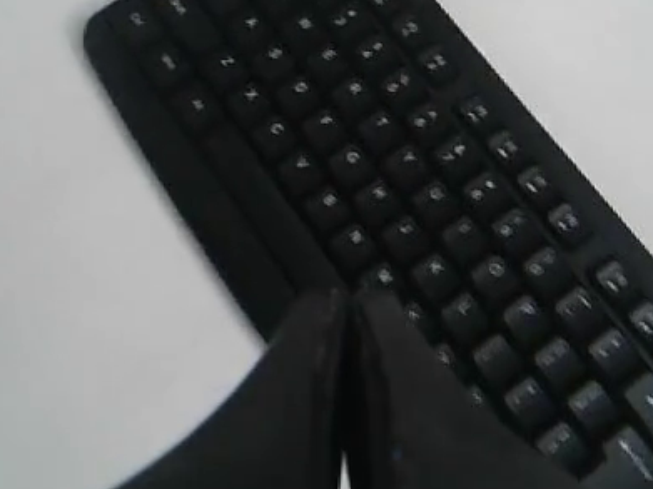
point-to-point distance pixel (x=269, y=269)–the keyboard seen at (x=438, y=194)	75mm
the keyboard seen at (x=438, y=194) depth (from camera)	334mm
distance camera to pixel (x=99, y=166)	360mm
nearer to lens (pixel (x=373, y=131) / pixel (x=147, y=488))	pixel (x=147, y=488)
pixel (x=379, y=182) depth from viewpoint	336mm
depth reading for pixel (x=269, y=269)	336mm
